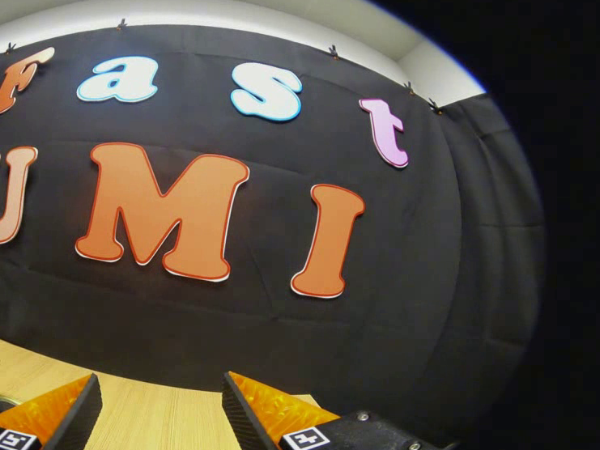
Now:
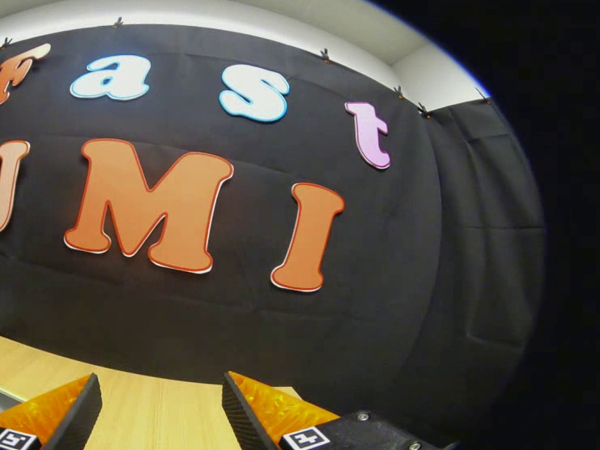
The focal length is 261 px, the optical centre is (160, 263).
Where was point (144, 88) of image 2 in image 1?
[152, 90]
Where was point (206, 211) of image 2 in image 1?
[221, 216]
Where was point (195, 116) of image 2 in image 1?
[207, 116]
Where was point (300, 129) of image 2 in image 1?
[315, 127]
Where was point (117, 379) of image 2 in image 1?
[130, 389]
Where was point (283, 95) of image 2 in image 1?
[296, 93]
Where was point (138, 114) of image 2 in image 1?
[147, 116]
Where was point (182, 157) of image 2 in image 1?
[195, 160]
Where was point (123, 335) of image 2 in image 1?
[138, 345]
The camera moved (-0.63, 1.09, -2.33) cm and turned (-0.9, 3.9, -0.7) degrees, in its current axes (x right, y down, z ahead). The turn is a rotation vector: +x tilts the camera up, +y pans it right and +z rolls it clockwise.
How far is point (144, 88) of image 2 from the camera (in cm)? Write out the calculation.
Same point in image 1: (152, 90)
Lens distortion: too large to triangulate
Depth ≈ 54.1 cm
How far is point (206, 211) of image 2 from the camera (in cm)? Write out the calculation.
Same point in image 1: (221, 216)
Lens distortion: too large to triangulate
Depth ≈ 57.1 cm
